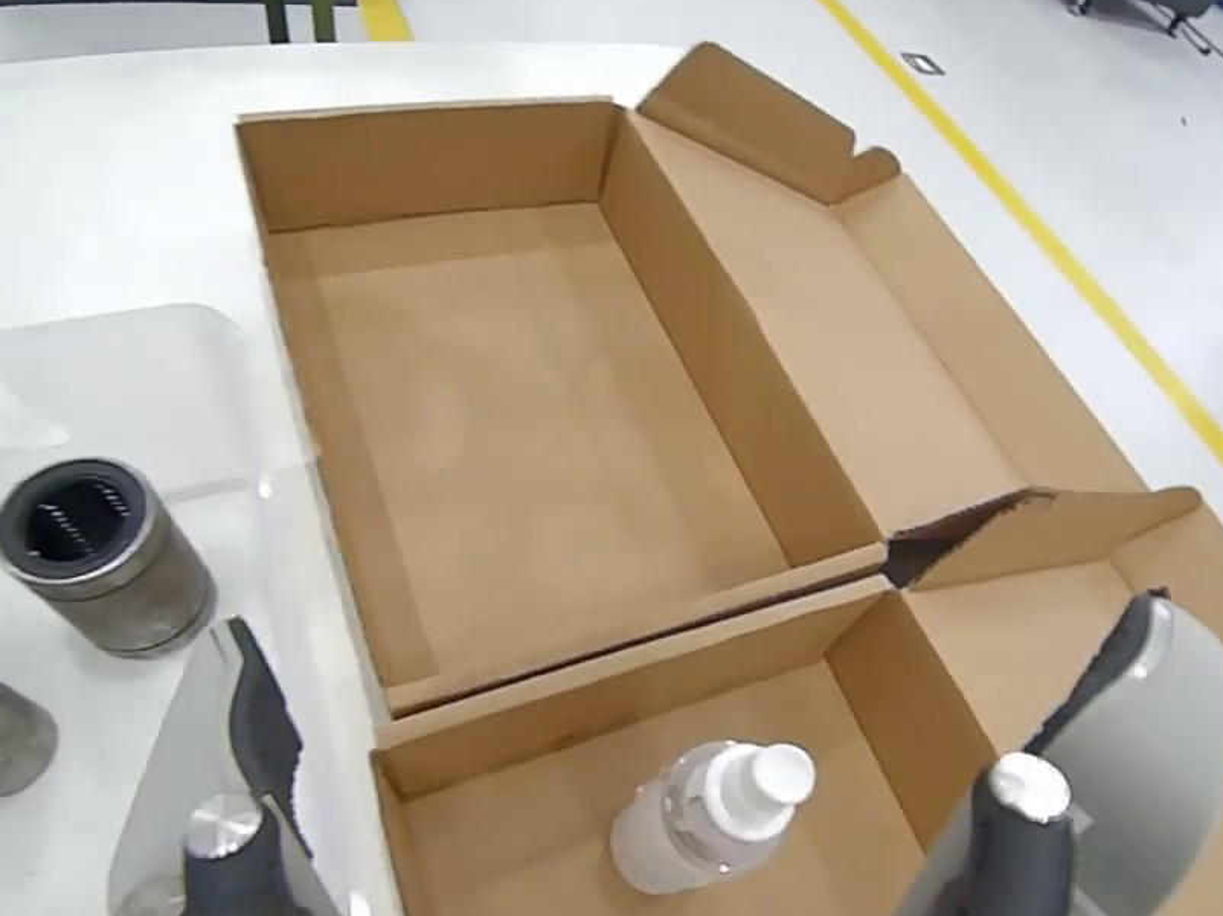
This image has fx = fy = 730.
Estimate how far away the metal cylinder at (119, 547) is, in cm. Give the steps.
Physical size ≈ 4.9 cm
Edge pixels: (57, 610), (162, 504)
Size in pixels = sqrt((162 - 57)^2 + (610 - 504)^2) = 149 px
Distance from the camera = focal length * physical size / size in pixels = 730 * 4.9 / 149 = 24.0 cm
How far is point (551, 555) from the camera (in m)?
0.347
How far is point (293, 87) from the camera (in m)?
0.468
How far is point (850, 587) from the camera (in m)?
0.295
